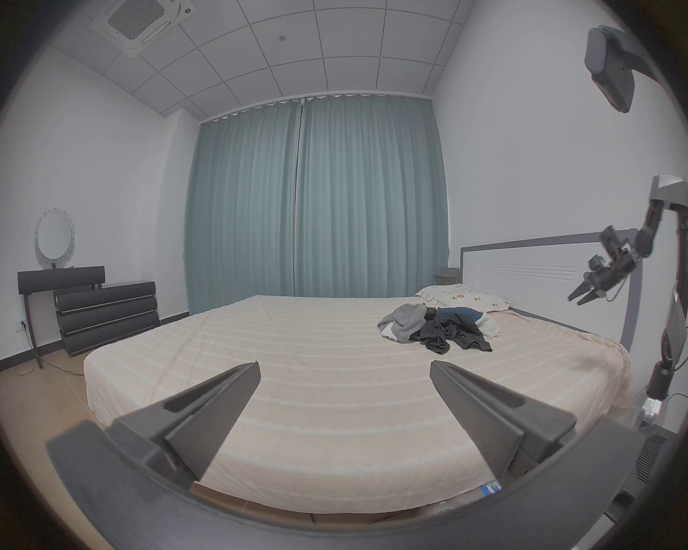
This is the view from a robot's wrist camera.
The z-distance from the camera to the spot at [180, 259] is 1.99 meters.
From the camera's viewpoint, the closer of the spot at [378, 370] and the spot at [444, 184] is the spot at [378, 370].
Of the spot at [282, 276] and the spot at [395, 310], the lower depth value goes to the spot at [395, 310].
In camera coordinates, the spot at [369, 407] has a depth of 0.35 meters.
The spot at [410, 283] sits 1.93 meters from the camera.
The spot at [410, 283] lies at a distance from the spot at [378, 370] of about 1.58 meters.
